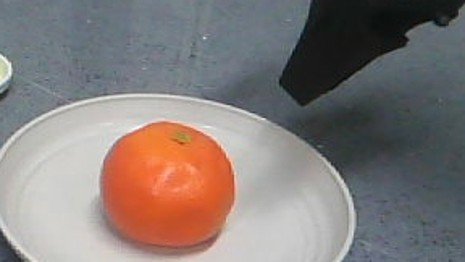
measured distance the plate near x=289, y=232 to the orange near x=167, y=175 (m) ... 0.088
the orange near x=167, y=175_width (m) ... 0.072
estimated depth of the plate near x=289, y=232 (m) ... 0.448
